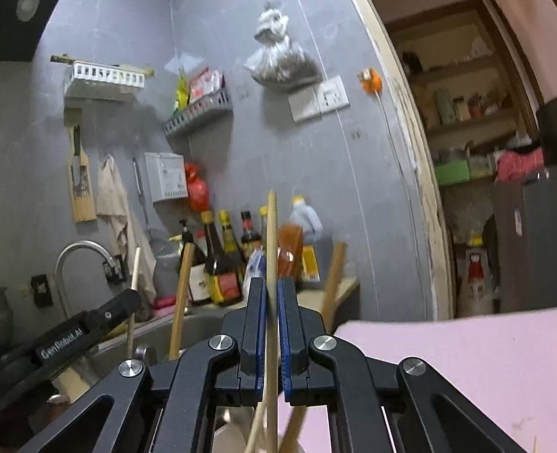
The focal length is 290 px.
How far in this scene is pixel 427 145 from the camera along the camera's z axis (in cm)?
67.7

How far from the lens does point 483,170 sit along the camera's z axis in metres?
1.487

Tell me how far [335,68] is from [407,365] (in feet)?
2.660

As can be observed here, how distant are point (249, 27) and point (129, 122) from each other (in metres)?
0.527

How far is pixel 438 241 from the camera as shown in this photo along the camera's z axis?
665mm

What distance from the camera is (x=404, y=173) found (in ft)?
2.235

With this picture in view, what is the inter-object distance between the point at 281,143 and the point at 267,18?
1.313 ft

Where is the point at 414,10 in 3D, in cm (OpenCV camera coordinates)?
(98.7, -150.2, 145.5)

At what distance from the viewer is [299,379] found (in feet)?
0.242

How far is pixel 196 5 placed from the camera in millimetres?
933

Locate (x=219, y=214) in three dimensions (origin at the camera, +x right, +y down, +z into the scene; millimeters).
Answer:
(-194, -37, 937)

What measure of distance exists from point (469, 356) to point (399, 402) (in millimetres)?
317

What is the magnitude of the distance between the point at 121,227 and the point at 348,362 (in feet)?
2.620

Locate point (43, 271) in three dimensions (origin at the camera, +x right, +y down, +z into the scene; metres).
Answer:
(-0.599, 0.125, 0.558)

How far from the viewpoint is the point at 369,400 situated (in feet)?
0.196

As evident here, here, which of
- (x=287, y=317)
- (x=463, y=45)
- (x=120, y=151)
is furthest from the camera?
(x=463, y=45)

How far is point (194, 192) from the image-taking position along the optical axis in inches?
37.24

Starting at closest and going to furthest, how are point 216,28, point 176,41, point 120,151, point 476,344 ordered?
point 476,344 < point 120,151 < point 216,28 < point 176,41

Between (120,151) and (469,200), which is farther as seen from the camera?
(469,200)

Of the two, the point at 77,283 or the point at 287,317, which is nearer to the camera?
the point at 287,317

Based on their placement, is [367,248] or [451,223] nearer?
[367,248]

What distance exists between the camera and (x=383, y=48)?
63.7cm

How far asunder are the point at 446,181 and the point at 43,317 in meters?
2.027
